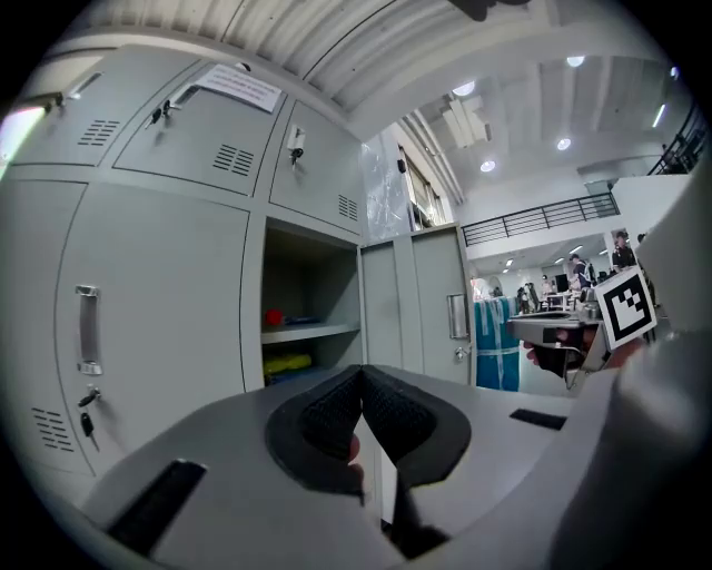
Input: Of the two, the spot at pixel <260, 175> and the spot at pixel <422, 206>, which is closest to the camera?
Output: The spot at pixel <260, 175>.
Input: Of the two, the spot at pixel <481, 357> and the spot at pixel <441, 383>, which is closest to the camera?
Output: The spot at pixel <441, 383>.
Input: Of the two, the spot at pixel <297, 153> and the spot at pixel <293, 294>, which is closest to the camera?
Output: The spot at pixel <297, 153>.
Input: From the camera, how far is the spot at pixel <426, 176>?
Output: About 4428 mm.
